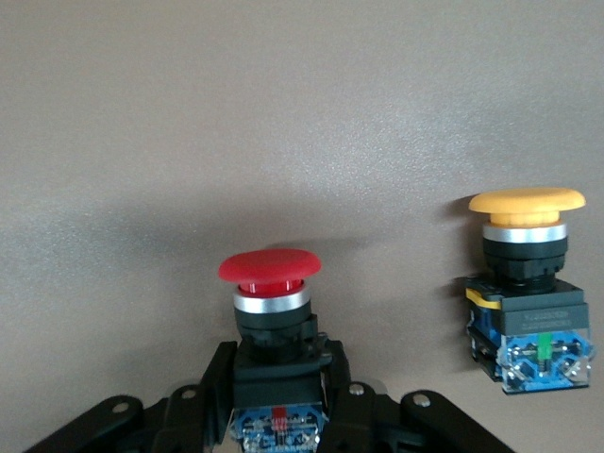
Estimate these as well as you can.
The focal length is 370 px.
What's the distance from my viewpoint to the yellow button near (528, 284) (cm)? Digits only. 13.8
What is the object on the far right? A yellow push-button switch
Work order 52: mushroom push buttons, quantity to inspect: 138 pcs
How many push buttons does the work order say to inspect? The work order says to inspect 138 pcs.
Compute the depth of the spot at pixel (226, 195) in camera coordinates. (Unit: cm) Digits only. 16.1
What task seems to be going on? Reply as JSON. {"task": "handling push-button switches with a gripper"}
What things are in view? Two push-button switches, black gripper, grey surface
